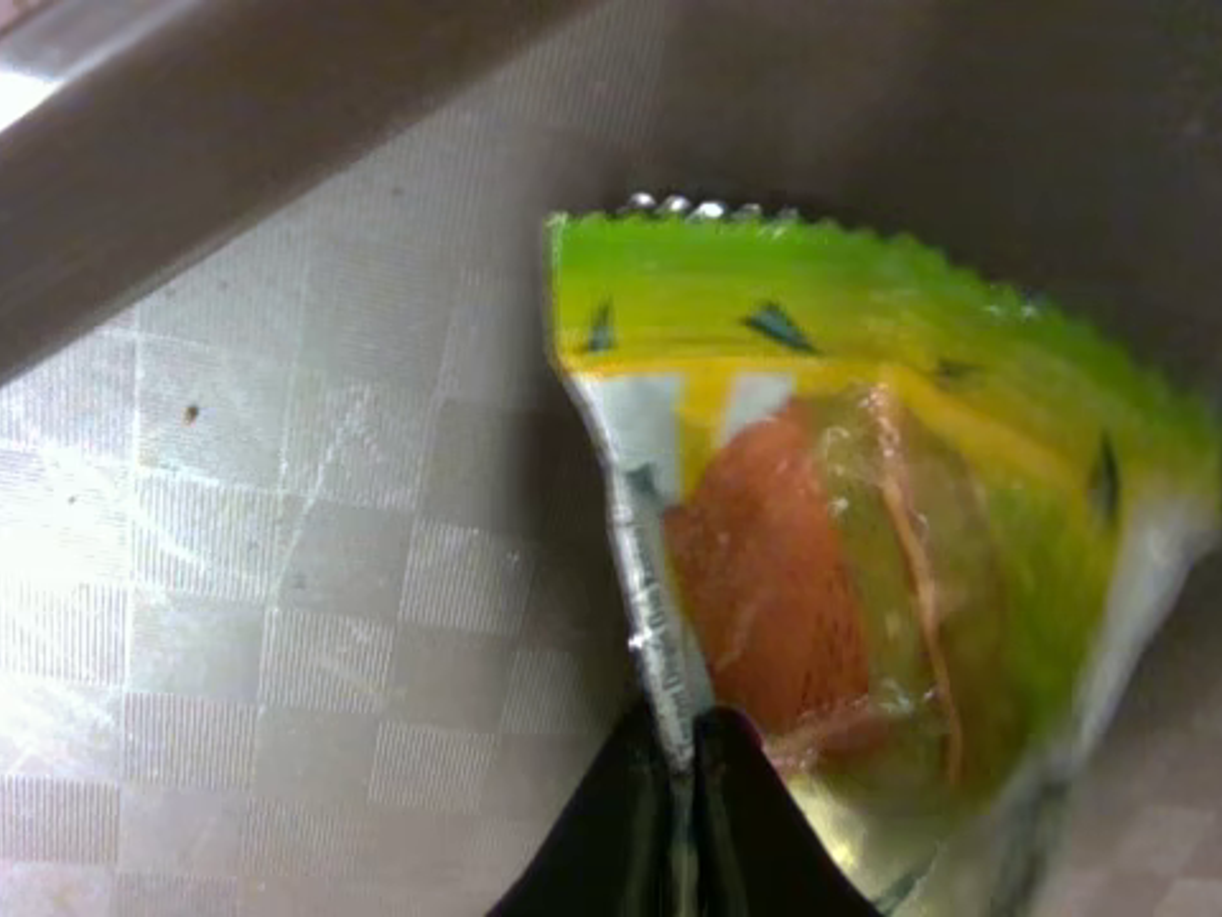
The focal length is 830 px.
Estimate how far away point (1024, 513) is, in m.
0.09
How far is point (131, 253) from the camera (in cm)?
6.6
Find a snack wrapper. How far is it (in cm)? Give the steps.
Pixel: (915, 482)
Opposite edges: (681, 769), (944, 260)
Size in pixels = √((944 - 681)² + (769 - 260)²) = 573 px
Real size ≈ 5.5 cm
Depth = focal length · real size / size in pixels = 830 · 5.5 / 573 = 8.0 cm
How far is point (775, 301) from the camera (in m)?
0.08
